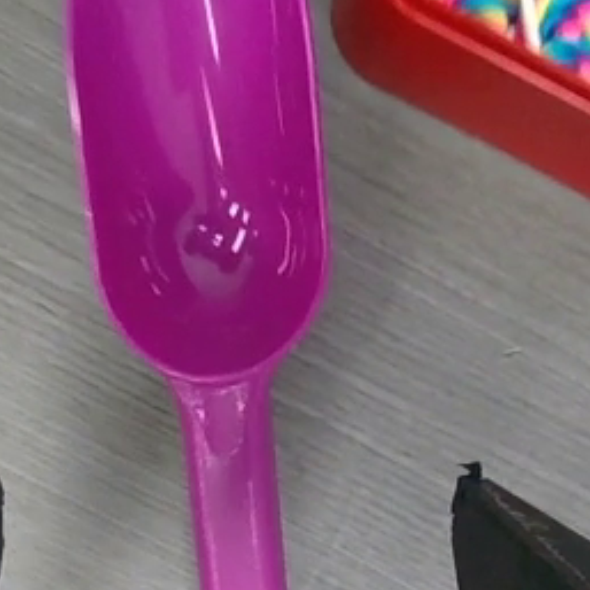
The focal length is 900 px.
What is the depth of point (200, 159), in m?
0.23
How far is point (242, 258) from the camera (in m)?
0.23
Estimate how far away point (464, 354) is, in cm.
26.2
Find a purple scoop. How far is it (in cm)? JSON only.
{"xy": [193, 90], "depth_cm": 22.2}
